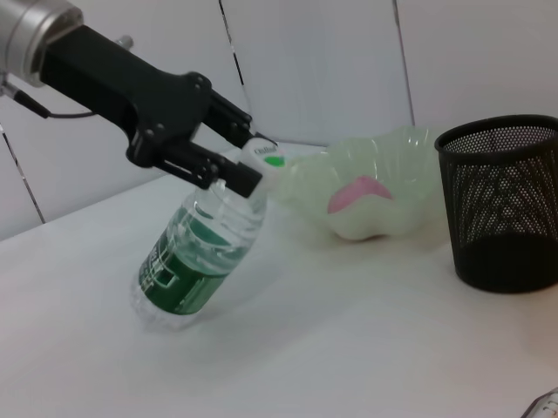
Prompt: Tell me which of the surface at (175, 82) and the surface at (225, 26) sits nearer to the lens.
Response: the surface at (175, 82)

Prompt: Looking at this photo, what's the depth of the surface at (325, 187)? No need to be exact.
Response: roughly 0.59 m

Prompt: How much distance lies between the surface at (325, 187) and the surface at (303, 99), point to point? No need to be exact.
Response: roughly 0.29 m

